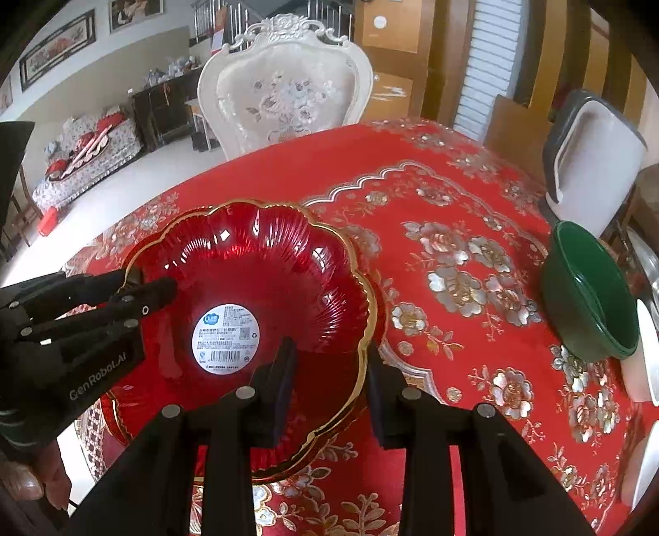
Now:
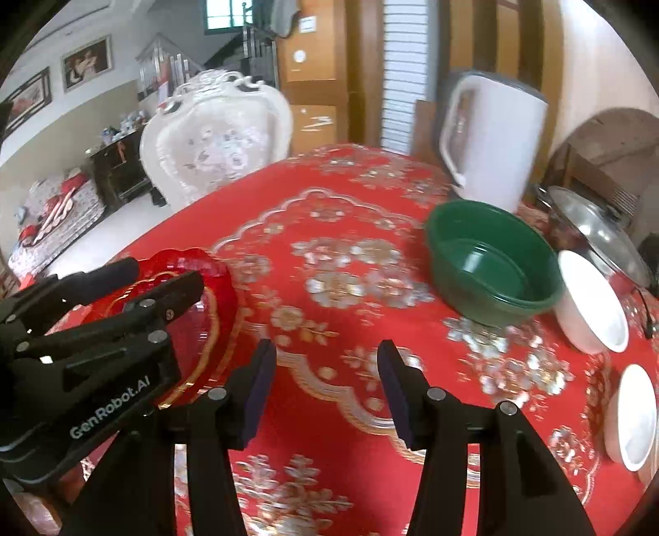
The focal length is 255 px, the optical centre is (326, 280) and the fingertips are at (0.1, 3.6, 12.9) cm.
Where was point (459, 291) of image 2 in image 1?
[575, 319]
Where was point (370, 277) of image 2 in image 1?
[490, 283]
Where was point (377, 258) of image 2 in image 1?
[493, 262]
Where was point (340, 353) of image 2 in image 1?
[467, 371]
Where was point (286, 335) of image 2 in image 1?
[409, 341]
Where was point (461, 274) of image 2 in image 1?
[584, 303]
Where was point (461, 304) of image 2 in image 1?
[565, 332]
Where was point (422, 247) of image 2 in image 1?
[527, 259]
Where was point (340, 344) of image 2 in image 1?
[466, 360]
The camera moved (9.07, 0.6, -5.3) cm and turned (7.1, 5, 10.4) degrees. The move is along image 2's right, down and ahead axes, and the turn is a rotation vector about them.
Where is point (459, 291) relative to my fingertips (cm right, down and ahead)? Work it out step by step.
In image 1: (575, 319)
Lens distortion: too large to triangulate
Depth by eye ≈ 20.9 cm
Right of the camera ≈ 12.1 cm
Down from the camera ≈ 1.0 cm
Offset = (right, down, depth) − fingertips = (12.1, 1.0, 20.9) − (0.1, 3.6, 12.9) = (12.0, -2.6, 8.0) cm
Would closing now pinch that exact spot? no
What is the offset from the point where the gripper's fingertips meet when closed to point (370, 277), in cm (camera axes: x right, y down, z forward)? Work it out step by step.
In image 1: (490, 283)
Lens distortion: too large to triangulate
Depth by eye ≈ 27.4 cm
Right of the camera = (x − centre x) × depth ÷ focal length = (370 − 326) × 27.4 ÷ 255 = 4.7 cm
Down from the camera = (y − centre y) × depth ÷ focal length = (277 − 280) × 27.4 ÷ 255 = -0.3 cm
Offset = (right, down, depth) − fingertips = (4.7, -0.3, 27.4) − (0.1, 3.6, 12.9) = (4.6, -3.9, 14.5) cm
Would closing now pinch that exact spot? no
